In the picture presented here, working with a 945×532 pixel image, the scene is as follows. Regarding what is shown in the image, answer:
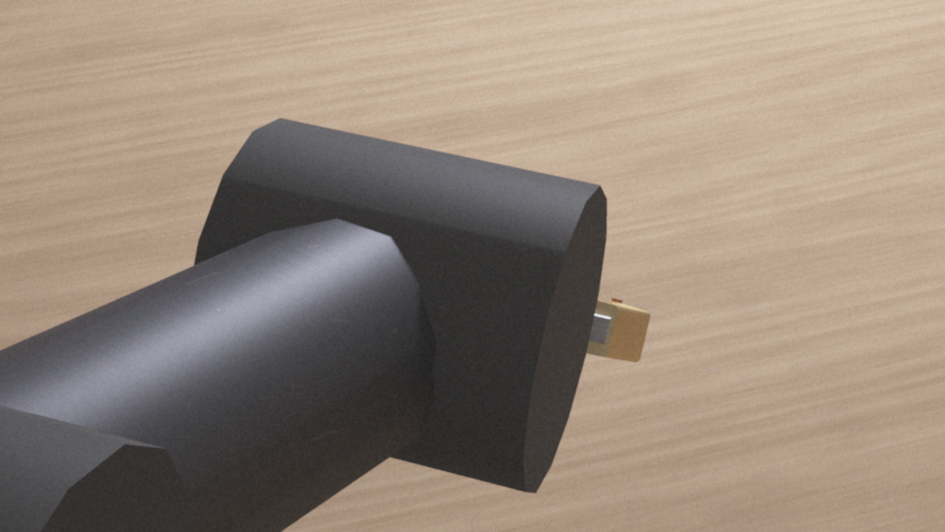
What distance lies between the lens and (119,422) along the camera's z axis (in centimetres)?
29.5

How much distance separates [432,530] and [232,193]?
47.3 cm

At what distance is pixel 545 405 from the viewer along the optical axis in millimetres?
393

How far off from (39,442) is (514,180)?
0.17m

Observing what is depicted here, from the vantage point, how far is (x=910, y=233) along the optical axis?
1.01m

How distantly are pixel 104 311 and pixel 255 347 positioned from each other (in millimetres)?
34

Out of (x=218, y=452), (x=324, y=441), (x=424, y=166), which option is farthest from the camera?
(x=424, y=166)

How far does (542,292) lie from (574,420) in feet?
1.74

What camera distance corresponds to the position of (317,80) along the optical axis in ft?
3.71

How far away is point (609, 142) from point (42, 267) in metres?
0.40

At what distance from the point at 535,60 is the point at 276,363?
0.85 m

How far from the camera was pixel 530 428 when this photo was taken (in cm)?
37.7

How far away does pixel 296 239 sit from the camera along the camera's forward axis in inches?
14.47

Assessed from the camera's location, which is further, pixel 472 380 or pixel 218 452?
pixel 472 380

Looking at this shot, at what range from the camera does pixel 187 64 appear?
3.749 feet

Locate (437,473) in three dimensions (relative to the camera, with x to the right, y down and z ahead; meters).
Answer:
(-0.020, 0.117, 0.859)

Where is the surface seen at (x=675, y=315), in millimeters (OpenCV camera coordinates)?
(127, 31, 953)

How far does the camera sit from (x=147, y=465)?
0.28 m

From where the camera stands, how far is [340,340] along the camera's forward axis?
0.34m

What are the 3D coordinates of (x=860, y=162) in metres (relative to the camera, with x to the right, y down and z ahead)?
(0.271, -0.073, 1.066)

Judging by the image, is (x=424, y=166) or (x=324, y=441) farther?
(x=424, y=166)

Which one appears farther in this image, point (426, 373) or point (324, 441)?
point (426, 373)

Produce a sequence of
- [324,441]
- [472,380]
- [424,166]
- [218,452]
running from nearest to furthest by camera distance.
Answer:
[218,452], [324,441], [472,380], [424,166]
